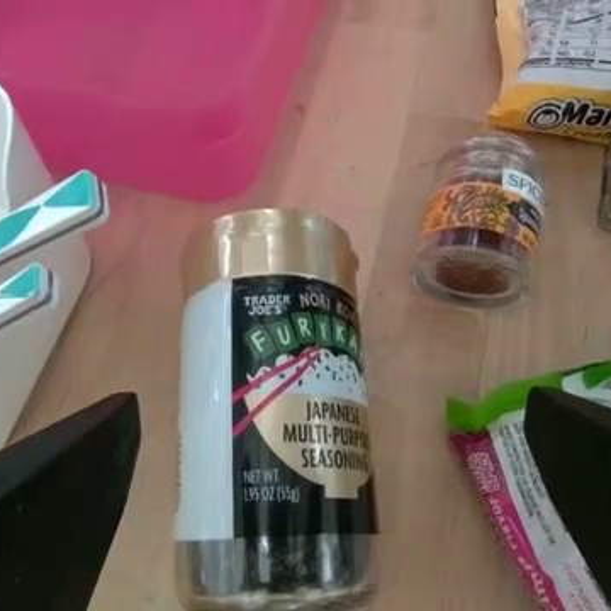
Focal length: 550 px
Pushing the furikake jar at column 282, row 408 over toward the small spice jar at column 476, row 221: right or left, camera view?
right
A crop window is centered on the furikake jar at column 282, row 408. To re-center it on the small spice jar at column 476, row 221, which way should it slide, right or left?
right
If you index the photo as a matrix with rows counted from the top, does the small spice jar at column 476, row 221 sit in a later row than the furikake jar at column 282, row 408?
no
